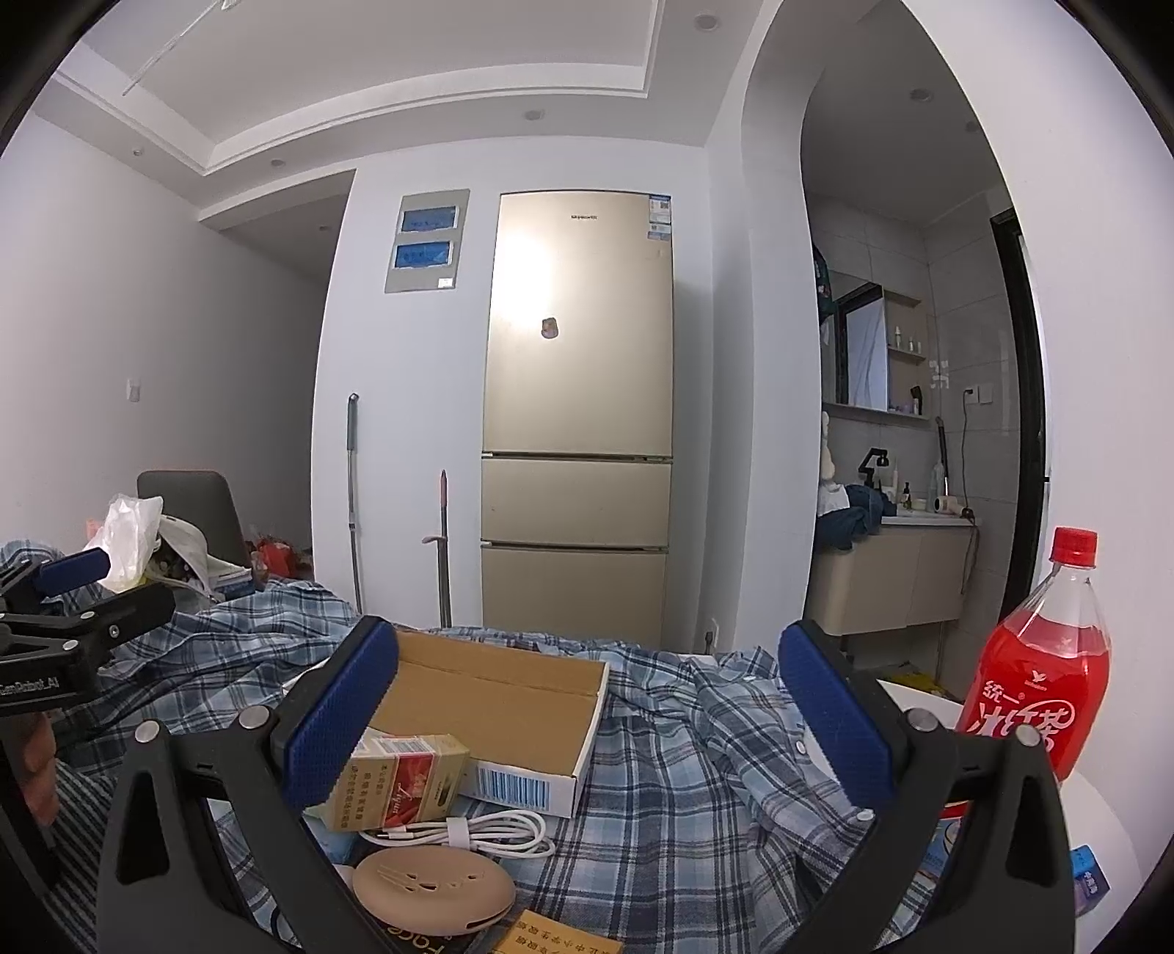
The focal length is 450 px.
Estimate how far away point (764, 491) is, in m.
1.301
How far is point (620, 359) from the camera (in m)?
1.199
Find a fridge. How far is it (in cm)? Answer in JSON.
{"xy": [577, 461], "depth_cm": 122.1}
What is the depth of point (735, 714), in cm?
31.1
